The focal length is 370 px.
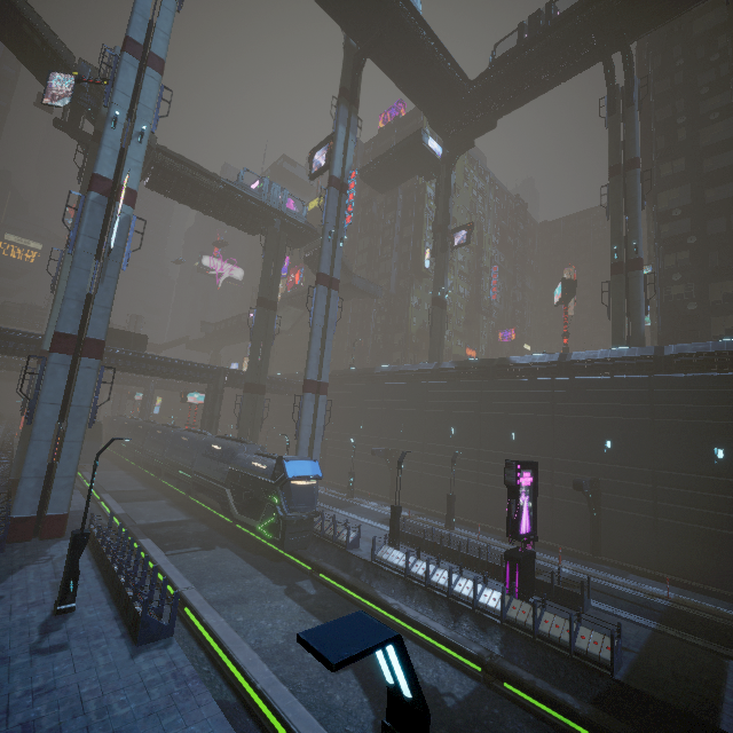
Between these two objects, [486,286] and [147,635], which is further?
[486,286]

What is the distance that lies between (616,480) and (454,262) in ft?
160

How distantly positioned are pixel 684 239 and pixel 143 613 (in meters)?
44.1

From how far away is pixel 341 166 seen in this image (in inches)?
1288

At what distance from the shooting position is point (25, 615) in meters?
11.7

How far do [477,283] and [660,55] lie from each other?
121 feet

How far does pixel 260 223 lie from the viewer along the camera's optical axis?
41500mm

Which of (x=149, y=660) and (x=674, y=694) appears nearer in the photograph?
(x=149, y=660)

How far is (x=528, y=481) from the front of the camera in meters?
16.4

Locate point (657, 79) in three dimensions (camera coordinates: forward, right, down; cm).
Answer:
(3556, 2828, -2784)

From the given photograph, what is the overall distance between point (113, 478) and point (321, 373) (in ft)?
92.3

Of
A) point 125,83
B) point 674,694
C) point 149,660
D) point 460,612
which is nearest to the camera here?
point 149,660

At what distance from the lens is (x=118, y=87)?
21.1 metres

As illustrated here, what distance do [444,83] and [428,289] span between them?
92.7 ft

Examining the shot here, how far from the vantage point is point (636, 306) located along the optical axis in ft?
94.5

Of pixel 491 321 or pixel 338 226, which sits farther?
pixel 491 321

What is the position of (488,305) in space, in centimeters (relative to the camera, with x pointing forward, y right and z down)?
(7319, 2436, -1224)

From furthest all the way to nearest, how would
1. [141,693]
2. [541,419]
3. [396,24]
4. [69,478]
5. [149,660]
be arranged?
[396,24], [541,419], [69,478], [149,660], [141,693]

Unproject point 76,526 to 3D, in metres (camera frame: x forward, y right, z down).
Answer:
(20.33, -16.10, 8.86)

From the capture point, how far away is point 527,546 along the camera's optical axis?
1648cm

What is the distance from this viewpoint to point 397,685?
250 cm

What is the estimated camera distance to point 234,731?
8.12m

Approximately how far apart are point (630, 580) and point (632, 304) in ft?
65.6
